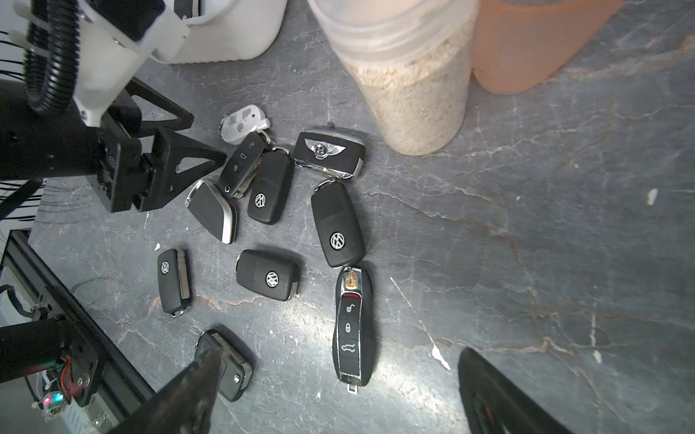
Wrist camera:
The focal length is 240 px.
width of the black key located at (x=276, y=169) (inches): 1.3
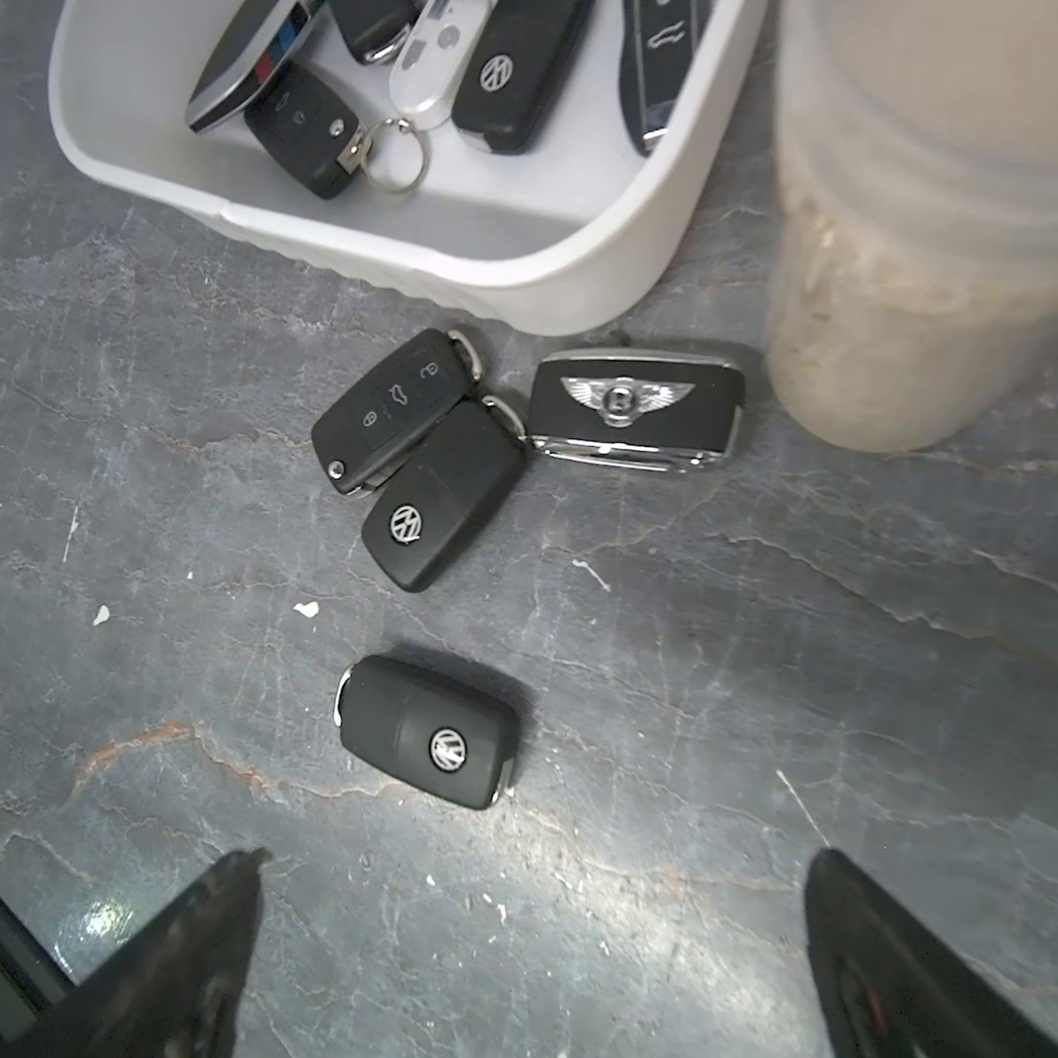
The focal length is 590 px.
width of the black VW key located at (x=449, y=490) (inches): 1.4
